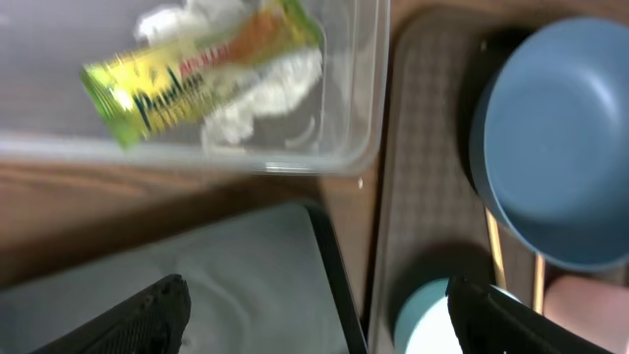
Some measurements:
1. Find the depth of pixel (247, 320). [millimeters] No need to be exact. Answer in JSON.
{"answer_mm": 264}
2. Distance of pixel (144, 243) relative to pixel (247, 320)? [millimeters] No need to be exact. Answer in JSON.
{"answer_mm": 103}
3. What is the depth value of pixel (144, 243)? [millimeters] No need to be exact. Answer in JSON.
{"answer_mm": 247}
4. In this picture, how far from the camera is pixel (189, 220)? [millimeters] No need to be exact. Answer in JSON.
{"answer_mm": 252}
5. Give the depth of pixel (432, 150) relative to the camera. [millimeters] No need to be exact. Answer in JSON.
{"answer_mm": 285}
6. Pixel (286, 198) is how far from the camera? [millimeters] No need to be exact. Answer in JSON.
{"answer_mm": 266}
